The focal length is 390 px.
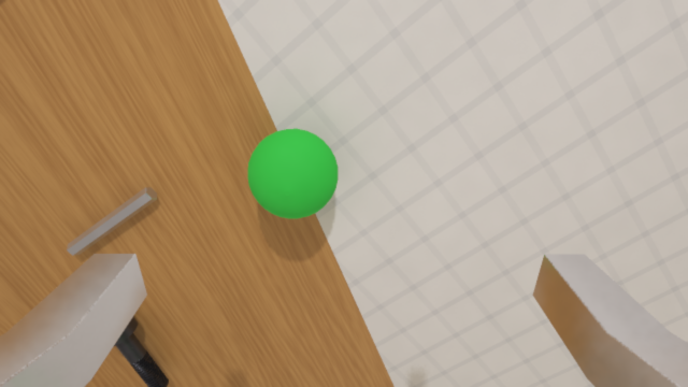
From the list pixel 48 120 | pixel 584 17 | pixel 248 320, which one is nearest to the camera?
pixel 584 17

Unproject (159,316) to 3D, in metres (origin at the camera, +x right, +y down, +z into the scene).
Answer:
(-0.120, 0.080, 0.254)

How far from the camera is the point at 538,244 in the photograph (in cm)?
22.8

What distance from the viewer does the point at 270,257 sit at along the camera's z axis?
0.23m

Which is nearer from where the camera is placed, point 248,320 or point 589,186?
point 589,186

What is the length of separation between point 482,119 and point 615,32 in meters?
0.07

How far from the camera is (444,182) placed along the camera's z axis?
0.21 meters

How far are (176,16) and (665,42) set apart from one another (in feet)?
0.74

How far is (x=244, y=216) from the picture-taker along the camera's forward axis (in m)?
0.22

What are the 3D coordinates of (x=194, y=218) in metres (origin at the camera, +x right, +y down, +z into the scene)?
(-0.085, 0.014, 0.222)

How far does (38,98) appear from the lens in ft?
0.63

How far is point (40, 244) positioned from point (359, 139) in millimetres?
199

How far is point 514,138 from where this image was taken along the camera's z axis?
20.0 cm

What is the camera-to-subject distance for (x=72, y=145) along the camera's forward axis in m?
0.20

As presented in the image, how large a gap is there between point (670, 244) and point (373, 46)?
0.21 m

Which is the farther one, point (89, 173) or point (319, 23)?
point (89, 173)

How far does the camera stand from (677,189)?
21.2cm
